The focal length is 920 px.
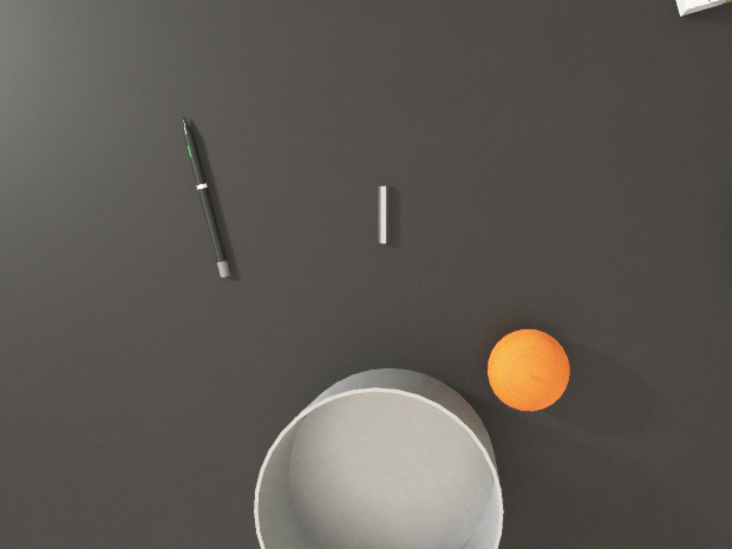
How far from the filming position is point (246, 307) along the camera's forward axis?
85.6cm

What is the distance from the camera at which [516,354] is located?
77.0cm

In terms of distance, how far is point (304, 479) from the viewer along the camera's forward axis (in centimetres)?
85.5

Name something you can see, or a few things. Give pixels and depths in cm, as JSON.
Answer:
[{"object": "pot", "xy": [381, 483], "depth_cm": 84.7}]

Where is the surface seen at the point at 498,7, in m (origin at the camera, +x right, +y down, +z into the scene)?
(0.118, -0.237, 0.813)

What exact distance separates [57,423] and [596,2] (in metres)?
0.627

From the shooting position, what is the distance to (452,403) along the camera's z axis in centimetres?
76.9

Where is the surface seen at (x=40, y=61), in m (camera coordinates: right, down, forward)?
(-0.296, -0.194, 0.865)

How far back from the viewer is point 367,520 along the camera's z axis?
0.851 m

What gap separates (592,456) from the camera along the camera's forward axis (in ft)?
2.713

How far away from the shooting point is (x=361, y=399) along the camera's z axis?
0.845 metres

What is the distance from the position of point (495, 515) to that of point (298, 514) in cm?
19.3

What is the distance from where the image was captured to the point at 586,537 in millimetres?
832
